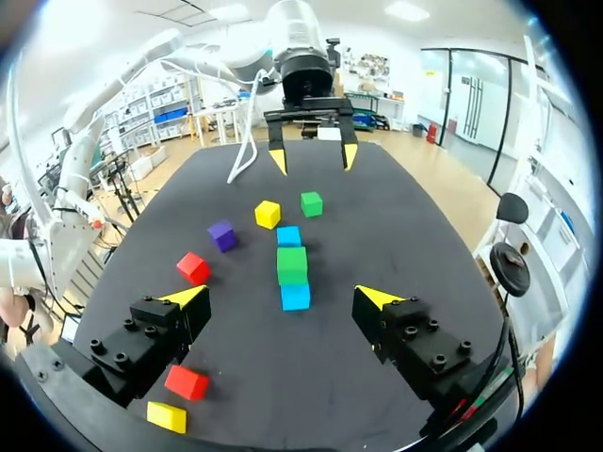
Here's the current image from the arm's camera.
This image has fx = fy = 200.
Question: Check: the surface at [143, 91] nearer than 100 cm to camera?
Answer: Nope

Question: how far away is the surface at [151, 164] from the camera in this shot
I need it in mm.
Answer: Approximately 2491 mm

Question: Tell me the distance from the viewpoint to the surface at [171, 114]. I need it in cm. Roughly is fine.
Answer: Approximately 345 cm

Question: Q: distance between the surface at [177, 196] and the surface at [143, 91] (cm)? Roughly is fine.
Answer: Approximately 496 cm

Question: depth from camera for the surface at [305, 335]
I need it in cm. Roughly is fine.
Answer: Approximately 19 cm

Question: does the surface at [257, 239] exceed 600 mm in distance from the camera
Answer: Nope

